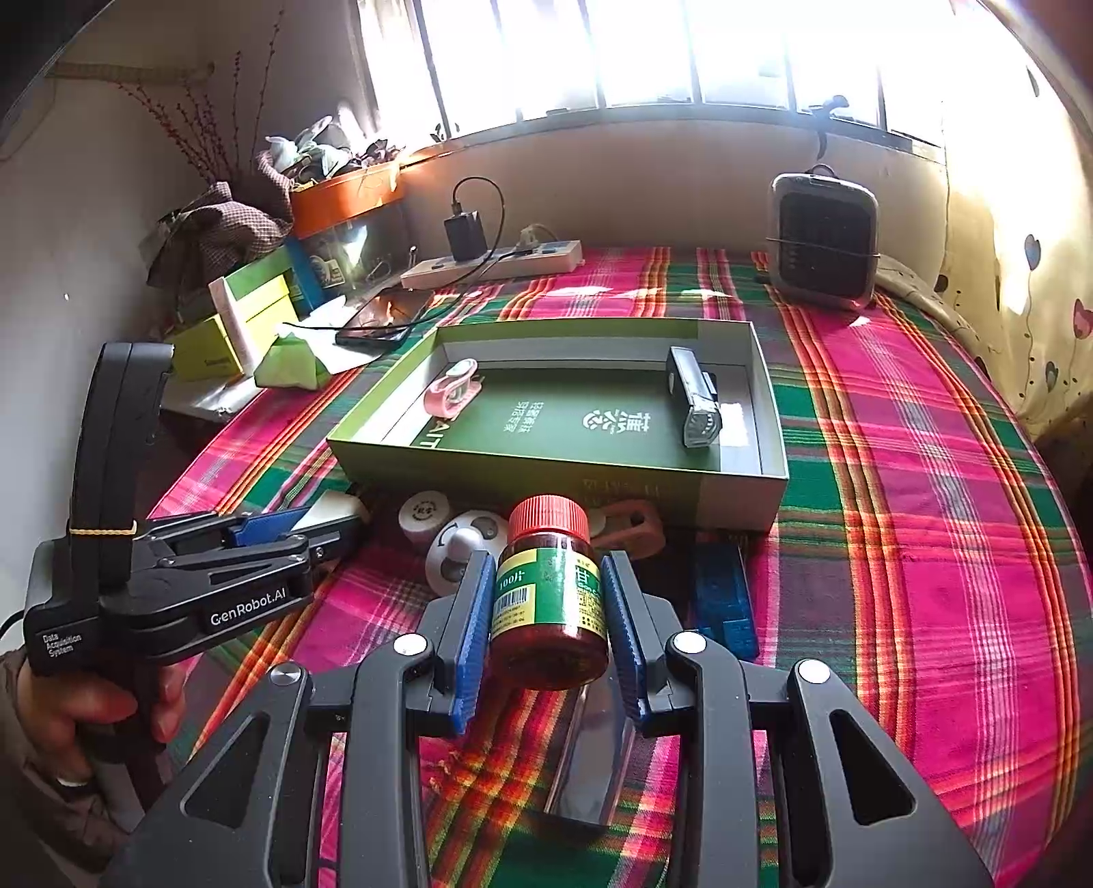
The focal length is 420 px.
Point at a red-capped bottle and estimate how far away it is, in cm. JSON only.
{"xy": [548, 636], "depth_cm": 9.1}
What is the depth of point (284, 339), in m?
0.34
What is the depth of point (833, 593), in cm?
14.0
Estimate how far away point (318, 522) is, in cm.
19.4
